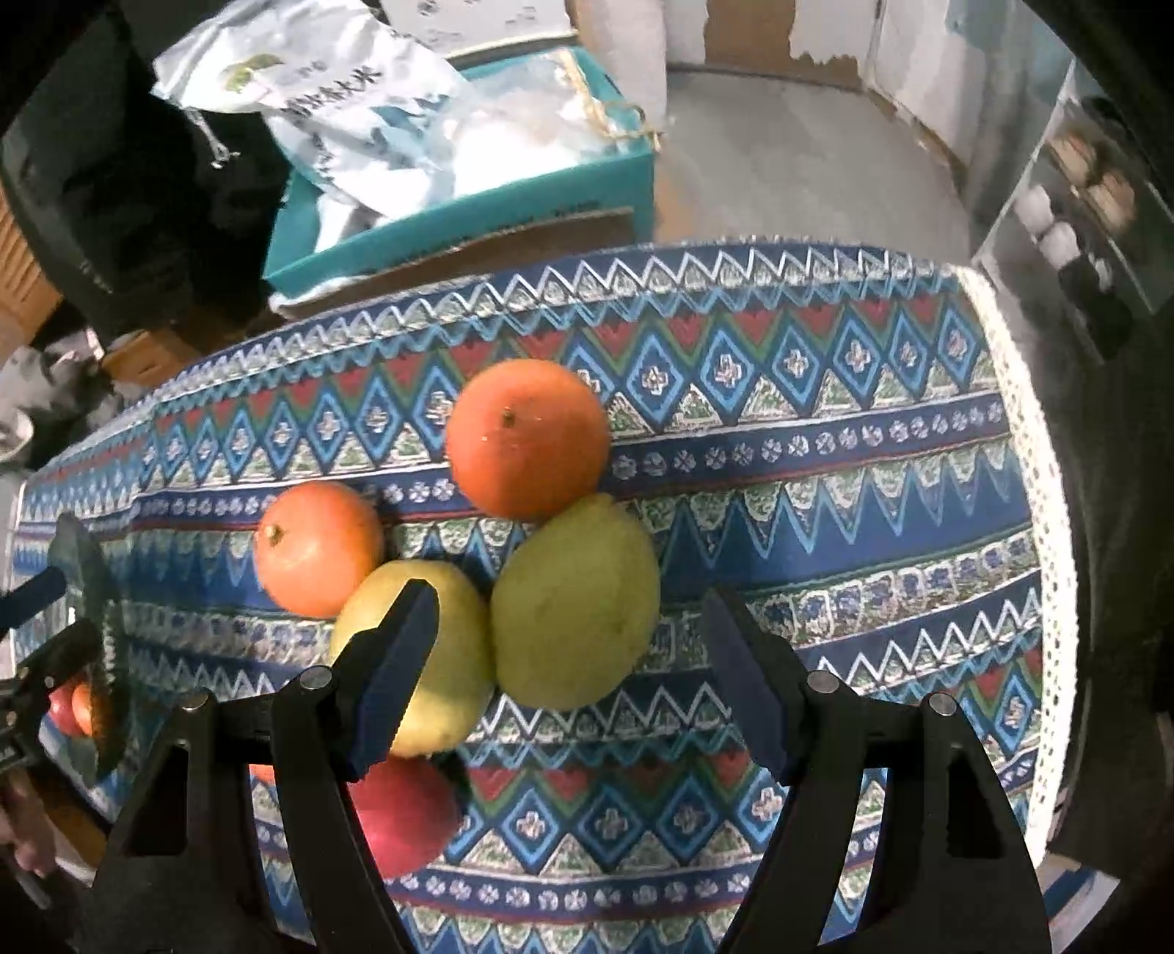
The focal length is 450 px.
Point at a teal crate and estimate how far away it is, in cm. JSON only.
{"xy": [617, 180], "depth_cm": 30.4}
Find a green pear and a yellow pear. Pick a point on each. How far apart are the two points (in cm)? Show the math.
Green pear: pixel (577, 594), depth ~ 13.9 cm
Yellow pear: pixel (454, 687), depth ~ 14.3 cm
Offset across the image ~ 5.6 cm
Depth offset = 14.3 - 13.9 = 0.4 cm
Total distance = sqrt(offset across the image**2 + depth offset**2) = sqrt(5.6**2 + 0.4**2) = 5.6 cm
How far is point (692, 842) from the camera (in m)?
0.147
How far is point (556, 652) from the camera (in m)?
0.139
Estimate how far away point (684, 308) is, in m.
0.209
